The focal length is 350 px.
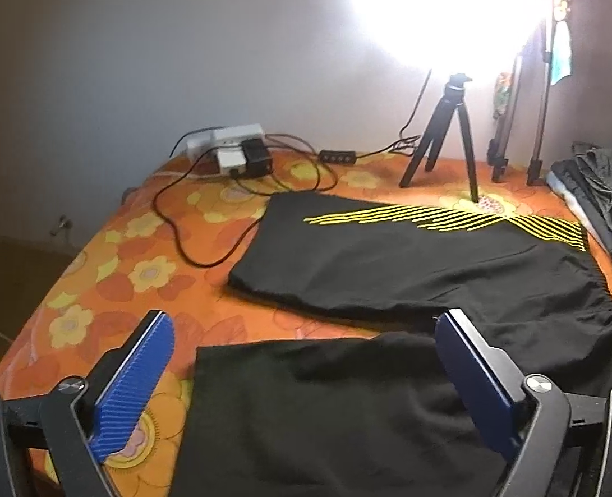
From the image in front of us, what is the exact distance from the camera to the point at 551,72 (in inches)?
16.19

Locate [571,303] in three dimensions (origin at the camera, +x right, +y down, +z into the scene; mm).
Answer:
(289, 68, 292)

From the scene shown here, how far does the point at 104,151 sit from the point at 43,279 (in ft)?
1.643

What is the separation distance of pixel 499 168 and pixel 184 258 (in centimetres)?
52.7

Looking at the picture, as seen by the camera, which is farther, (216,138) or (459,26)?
(216,138)

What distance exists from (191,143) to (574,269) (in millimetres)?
637

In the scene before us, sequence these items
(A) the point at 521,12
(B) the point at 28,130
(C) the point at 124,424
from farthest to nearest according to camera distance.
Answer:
1. (B) the point at 28,130
2. (A) the point at 521,12
3. (C) the point at 124,424

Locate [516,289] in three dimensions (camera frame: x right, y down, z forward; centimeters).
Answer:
(22.9, 5.0, 32.6)

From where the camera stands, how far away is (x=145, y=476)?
0.188 m

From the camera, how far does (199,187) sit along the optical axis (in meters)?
0.546

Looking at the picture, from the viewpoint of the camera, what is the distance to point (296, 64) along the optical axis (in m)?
0.544

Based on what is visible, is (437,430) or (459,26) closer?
(437,430)

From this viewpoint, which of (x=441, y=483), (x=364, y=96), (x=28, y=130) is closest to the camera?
(x=441, y=483)

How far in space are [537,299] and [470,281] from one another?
80 millimetres

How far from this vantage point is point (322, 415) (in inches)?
9.11

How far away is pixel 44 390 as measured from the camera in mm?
233

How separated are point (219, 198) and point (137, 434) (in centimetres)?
37.2

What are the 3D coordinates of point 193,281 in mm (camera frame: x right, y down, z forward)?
(-123, 37, 363)

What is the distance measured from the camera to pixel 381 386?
246 mm

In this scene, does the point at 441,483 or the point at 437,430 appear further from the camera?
the point at 437,430

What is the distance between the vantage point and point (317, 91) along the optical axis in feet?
1.869

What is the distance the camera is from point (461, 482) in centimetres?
17.5

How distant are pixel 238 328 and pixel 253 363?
0.174 ft
